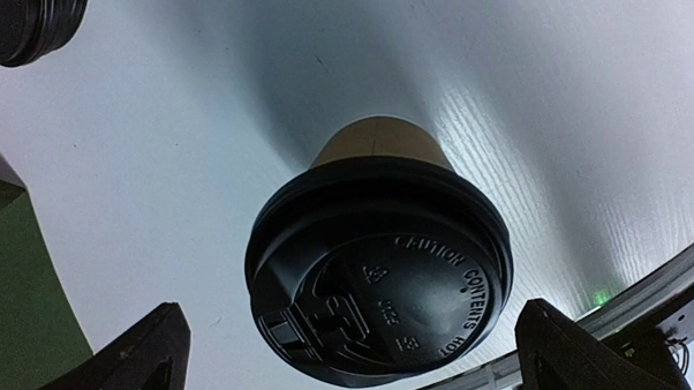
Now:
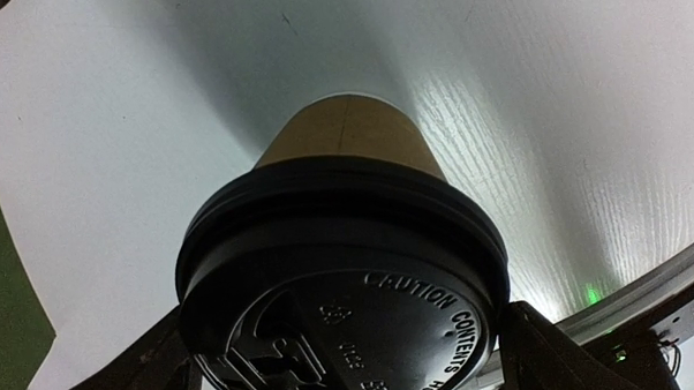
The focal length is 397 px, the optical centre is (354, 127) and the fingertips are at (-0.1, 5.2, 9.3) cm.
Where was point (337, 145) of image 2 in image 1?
[370, 151]
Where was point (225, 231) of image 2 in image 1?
[287, 218]
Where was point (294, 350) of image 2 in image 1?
[343, 309]
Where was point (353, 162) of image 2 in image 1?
[384, 159]
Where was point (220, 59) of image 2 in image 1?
[265, 94]
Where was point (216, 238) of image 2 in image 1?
[283, 224]
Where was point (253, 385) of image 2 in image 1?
[310, 343]
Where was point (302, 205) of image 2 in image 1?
[348, 196]
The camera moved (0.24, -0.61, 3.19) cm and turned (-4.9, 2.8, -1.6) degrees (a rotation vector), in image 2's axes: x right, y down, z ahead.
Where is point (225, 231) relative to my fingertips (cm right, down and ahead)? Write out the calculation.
In image 1: (287, 218)
Lens distortion: small
Without the rotation = (287, 218) rotated by (4.9, -2.8, 1.6) degrees = (266, 181)
Shift in y = 181 − 231 = -50 px
Pixels from centre = 181 − 127 = 54 px
Depth = (focal length × move down − pixels from centre × move ahead) ÷ shift = (397 × (-0.61) − 54 × 3.19) ÷ (-50) = (-242.17 − 172.26) ÷ (-50) = -414.43 ÷ (-50) = 8.3 cm
Right of the camera ≈ -2.9 cm
Down from the camera ≈ 2.3 cm
Offset = (right, down, depth) − fingertips = (-2.9, 2.3, 8.3) − (-0.1, 5.2, 9.3) = (-2.8, -2.9, -1.0) cm
Between the fingers? no
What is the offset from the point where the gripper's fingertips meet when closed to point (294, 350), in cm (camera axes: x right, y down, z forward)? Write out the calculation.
In image 1: (343, 309)
Lens distortion: too large to triangulate
Depth by eye ≈ 7.9 cm
Right of the camera ≈ -1.4 cm
Down from the camera ≈ 5.0 cm
Offset = (right, down, depth) − fingertips = (-1.4, 5.0, 7.9) − (-0.1, 5.2, 9.3) = (-1.3, -0.2, -1.4) cm
Between the fingers? yes
